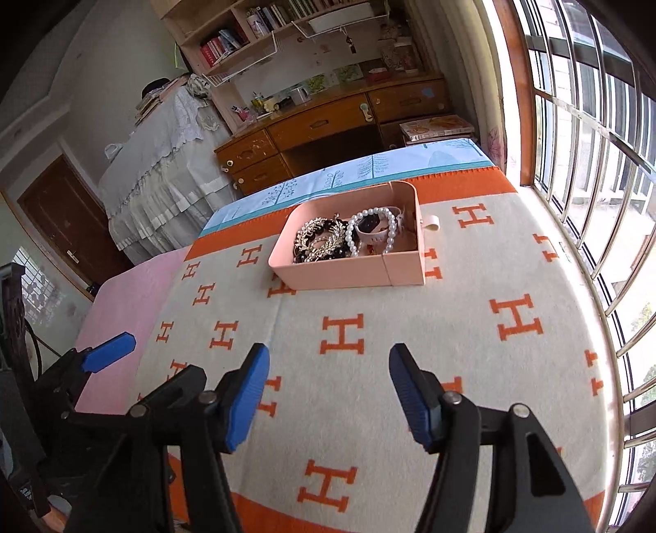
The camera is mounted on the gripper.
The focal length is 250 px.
Is it the point at (257,391) or the point at (330,330) that's farther from the camera?
point at (330,330)
depth of the point at (484,221)
Measure in centimeters. Roughly is fine.
26
What's the range from the camera to the point at (488,206) in centimeters? Roughly is fine.
27
Depth ordering question: the point at (153,183) in front of the point at (497,187) relative to the camera? Yes or no?
No.
Estimate the distance from the camera to the point at (244,274). Measure in centimeters. Roughly is fine.
38
